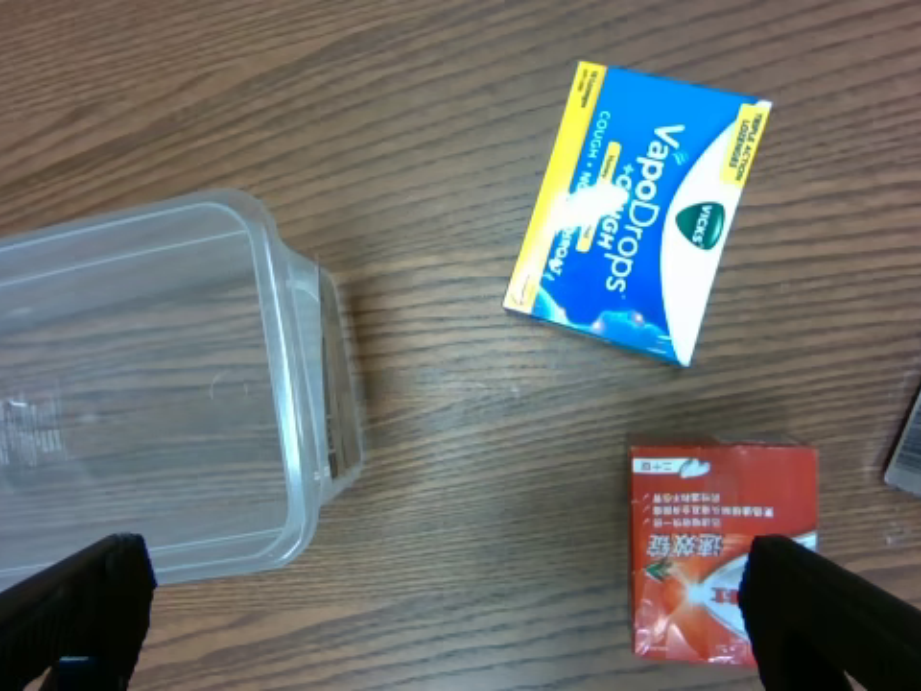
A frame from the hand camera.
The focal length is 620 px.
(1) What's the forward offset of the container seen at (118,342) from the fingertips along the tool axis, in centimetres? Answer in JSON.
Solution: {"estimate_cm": 23.2}
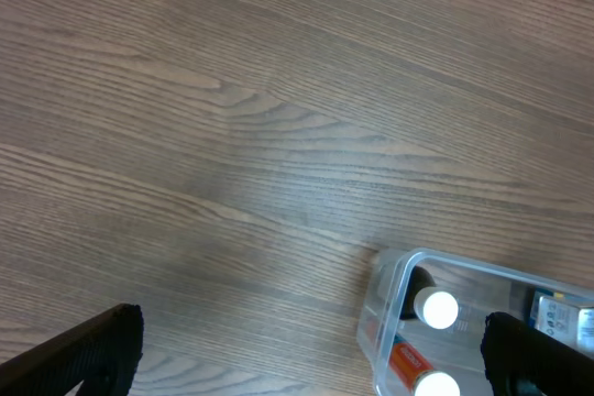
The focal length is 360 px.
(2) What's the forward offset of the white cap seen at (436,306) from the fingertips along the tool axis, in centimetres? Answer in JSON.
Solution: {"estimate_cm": 14.5}
